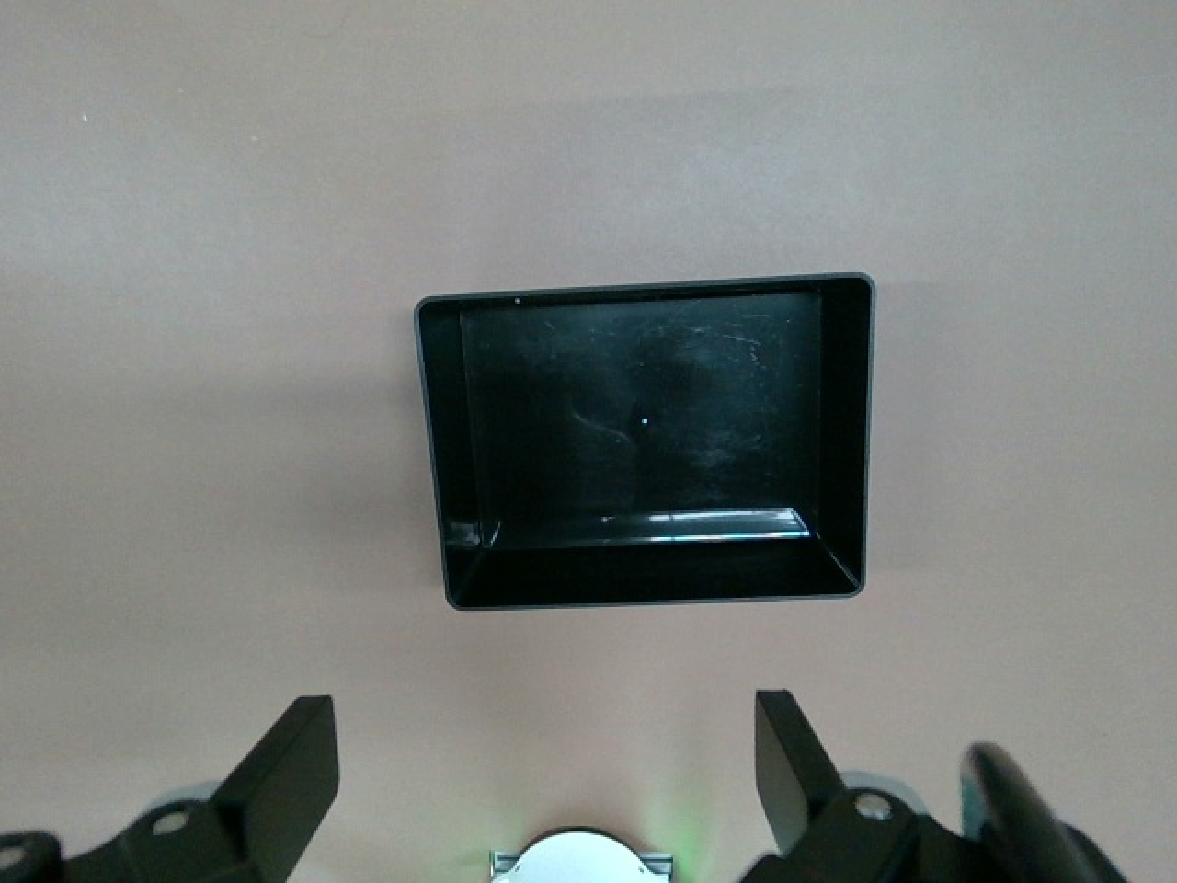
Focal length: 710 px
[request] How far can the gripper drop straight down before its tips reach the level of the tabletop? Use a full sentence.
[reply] To bring its tips level with the tabletop, the hand must descend 46.1 cm.
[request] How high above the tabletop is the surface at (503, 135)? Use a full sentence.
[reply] Relative to the tabletop, the height of the surface at (503, 135) is 0.0 cm.
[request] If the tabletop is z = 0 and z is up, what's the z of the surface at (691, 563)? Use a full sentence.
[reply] The surface at (691, 563) is 4.2 cm above the tabletop.
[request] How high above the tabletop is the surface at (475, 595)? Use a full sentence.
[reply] The surface at (475, 595) is 8.7 cm above the tabletop.
